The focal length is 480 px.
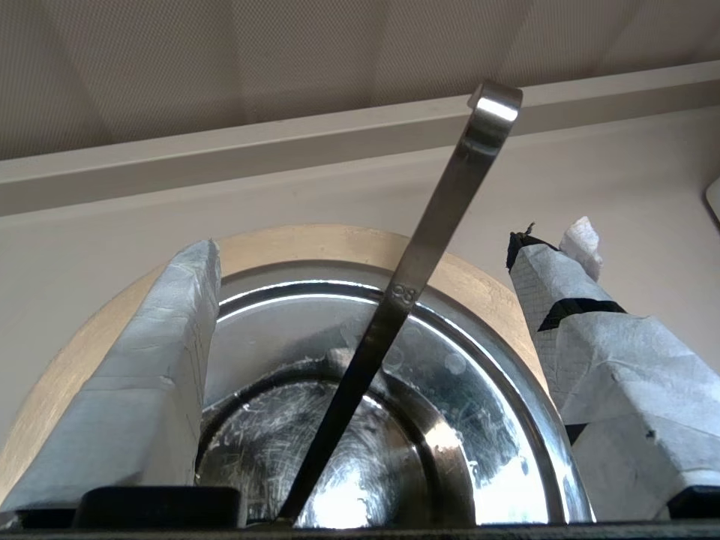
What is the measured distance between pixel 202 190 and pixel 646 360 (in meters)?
0.254

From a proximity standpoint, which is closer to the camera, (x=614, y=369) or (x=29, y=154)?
(x=614, y=369)

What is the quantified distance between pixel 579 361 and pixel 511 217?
0.711 feet

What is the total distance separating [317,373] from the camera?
0.796 feet

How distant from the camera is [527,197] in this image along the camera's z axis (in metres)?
0.299

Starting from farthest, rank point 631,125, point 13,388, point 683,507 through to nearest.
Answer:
point 631,125 → point 13,388 → point 683,507

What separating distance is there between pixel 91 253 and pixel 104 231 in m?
0.015

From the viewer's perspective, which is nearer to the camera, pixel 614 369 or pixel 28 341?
pixel 614 369

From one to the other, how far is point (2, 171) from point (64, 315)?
0.084 meters

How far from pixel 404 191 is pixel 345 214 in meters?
0.040

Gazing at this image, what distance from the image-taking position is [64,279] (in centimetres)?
25.4

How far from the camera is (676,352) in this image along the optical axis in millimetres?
81

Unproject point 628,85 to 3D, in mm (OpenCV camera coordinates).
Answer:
(164, -113, 304)

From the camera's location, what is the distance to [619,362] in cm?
7.9

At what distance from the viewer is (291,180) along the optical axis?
0.953ft

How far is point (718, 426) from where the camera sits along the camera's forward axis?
6.9 centimetres

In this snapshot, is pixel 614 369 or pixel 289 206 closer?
pixel 614 369

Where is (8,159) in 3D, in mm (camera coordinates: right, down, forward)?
(-199, -63, 259)

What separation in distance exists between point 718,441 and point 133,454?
7.8 centimetres

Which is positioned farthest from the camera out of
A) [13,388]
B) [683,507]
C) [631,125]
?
[631,125]

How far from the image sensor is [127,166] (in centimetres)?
25.4

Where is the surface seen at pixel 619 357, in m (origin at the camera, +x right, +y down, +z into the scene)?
(0.042, 0.014, 0.080)

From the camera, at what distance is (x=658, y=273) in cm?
28.6
